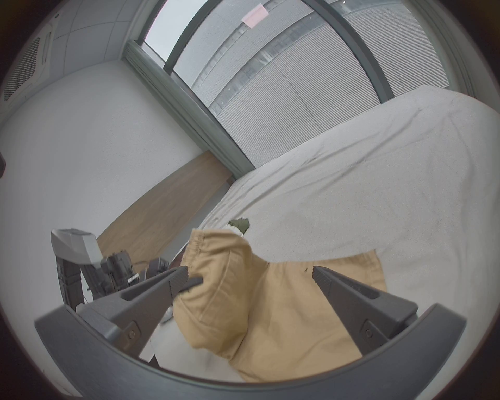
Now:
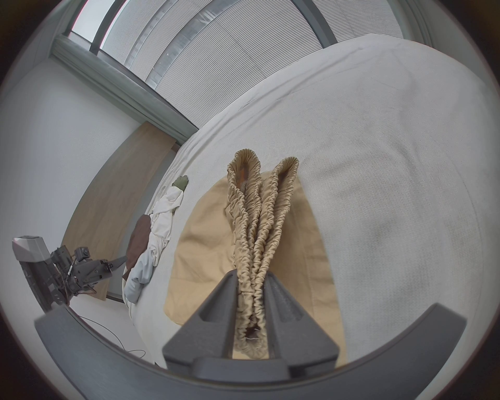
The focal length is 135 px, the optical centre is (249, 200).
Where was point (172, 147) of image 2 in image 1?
[227, 179]
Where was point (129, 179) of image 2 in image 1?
[183, 200]
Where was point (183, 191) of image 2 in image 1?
[243, 233]
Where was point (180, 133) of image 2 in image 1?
[237, 168]
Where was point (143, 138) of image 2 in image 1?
[203, 165]
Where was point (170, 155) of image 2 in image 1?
[224, 186]
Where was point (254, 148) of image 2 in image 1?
[331, 217]
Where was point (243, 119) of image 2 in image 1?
[313, 177]
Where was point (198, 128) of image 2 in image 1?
[254, 167]
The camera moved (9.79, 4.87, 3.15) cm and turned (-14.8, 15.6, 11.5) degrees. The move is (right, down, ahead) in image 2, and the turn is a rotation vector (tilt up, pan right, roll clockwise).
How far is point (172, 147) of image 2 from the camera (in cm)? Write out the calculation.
Same point in image 1: (227, 179)
Lens distortion: too large to triangulate
Estimated depth ≈ 122.6 cm
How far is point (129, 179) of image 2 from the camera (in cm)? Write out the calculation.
Same point in image 1: (183, 200)
Lens distortion: too large to triangulate
Estimated depth ≈ 82.6 cm
